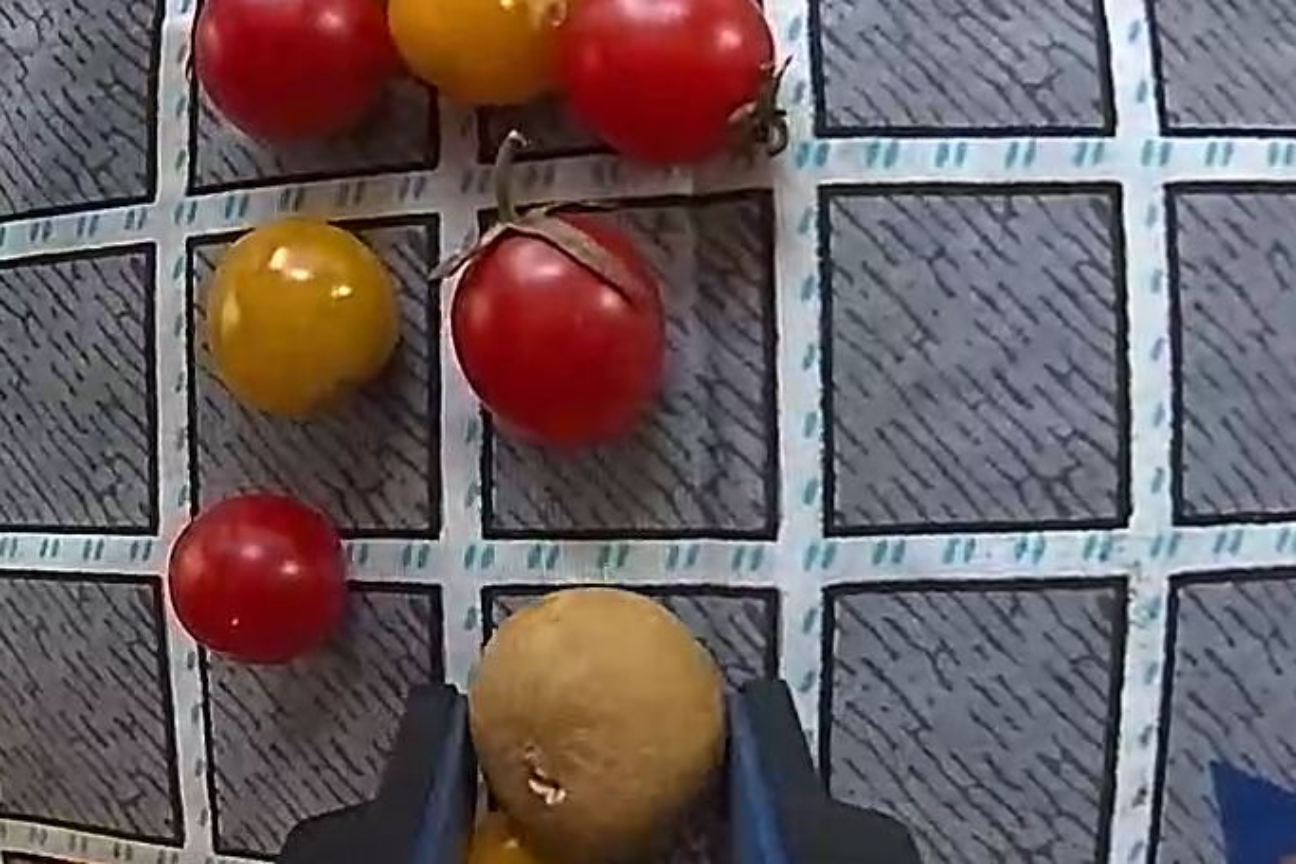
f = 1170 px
In the real scene, the tan fruit seen at (594,688) and the red tomato seen at (288,46) are separated by 3 inches, point to point.
Measured across, the tan fruit seen at (594,688) comes to 1 inch.
By my estimate, the red tomato seen at (288,46) is 5 inches from the camera.
